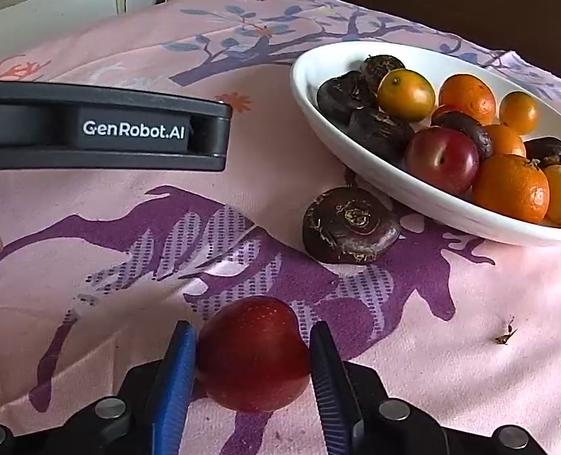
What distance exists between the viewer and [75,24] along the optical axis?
1117 millimetres

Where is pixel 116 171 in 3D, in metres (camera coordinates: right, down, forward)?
(-0.096, -0.033, 0.223)

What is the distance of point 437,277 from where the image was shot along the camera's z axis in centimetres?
18.5

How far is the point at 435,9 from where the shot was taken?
0.986 metres

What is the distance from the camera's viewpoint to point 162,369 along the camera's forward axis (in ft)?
0.305

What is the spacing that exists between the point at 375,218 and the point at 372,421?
11.7cm

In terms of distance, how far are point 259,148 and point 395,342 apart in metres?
0.147

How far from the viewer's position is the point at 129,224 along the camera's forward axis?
7.64 inches

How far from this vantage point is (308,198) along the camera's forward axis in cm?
22.1

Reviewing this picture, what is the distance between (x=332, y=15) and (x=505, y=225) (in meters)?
0.456

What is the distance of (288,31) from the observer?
0.440 meters

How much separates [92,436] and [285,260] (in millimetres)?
131

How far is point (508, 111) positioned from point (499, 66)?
0.709ft

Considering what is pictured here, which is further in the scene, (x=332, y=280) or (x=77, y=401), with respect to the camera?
(x=332, y=280)

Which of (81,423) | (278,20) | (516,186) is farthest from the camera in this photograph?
(278,20)

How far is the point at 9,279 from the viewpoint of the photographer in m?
0.159

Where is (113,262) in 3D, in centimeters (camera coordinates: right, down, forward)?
(-7.7, 1.6, 17.6)

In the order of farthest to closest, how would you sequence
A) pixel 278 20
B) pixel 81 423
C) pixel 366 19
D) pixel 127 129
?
pixel 366 19 > pixel 278 20 > pixel 127 129 > pixel 81 423

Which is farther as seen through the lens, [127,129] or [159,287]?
[159,287]

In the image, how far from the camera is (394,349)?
0.515 ft

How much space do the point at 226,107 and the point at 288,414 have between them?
0.342 ft

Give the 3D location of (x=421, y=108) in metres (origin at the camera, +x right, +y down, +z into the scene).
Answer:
(0.089, -0.075, 0.238)

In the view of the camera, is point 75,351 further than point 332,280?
No
